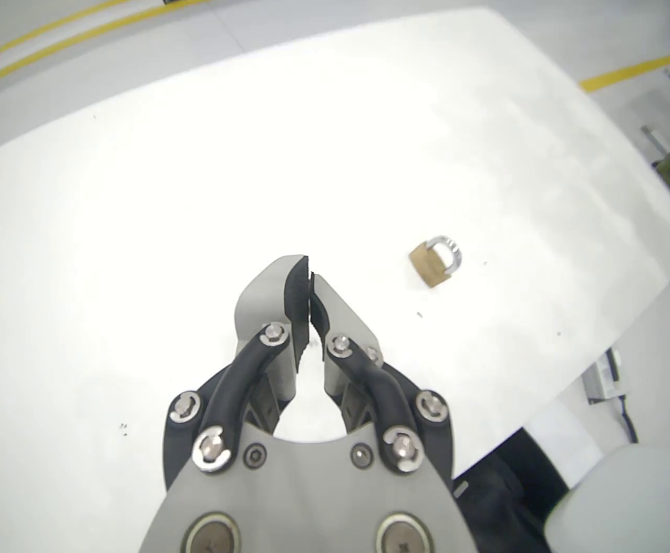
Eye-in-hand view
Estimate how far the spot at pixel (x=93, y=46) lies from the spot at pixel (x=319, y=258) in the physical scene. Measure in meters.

Around 1.870 meters, point to point.

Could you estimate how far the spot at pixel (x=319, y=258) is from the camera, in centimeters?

Approximately 28.0 centimeters.

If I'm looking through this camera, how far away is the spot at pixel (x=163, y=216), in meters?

0.269 meters, roughly.

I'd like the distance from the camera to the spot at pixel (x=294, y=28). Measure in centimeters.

The depth is 128.5 centimeters.

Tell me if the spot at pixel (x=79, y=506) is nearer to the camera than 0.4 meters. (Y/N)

Y

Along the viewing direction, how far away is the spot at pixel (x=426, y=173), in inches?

About 13.2 inches.

